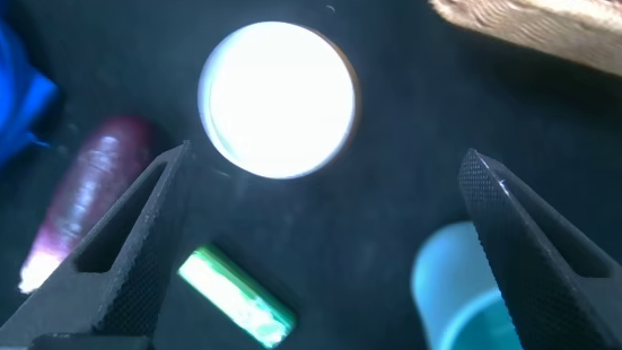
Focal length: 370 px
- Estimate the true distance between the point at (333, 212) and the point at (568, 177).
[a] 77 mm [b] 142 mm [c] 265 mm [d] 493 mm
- [b] 142 mm
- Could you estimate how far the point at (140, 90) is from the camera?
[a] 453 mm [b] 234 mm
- [b] 234 mm
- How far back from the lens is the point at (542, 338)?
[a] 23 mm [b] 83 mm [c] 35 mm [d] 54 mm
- [b] 83 mm
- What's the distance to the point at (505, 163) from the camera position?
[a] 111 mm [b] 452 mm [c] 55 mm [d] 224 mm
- [d] 224 mm
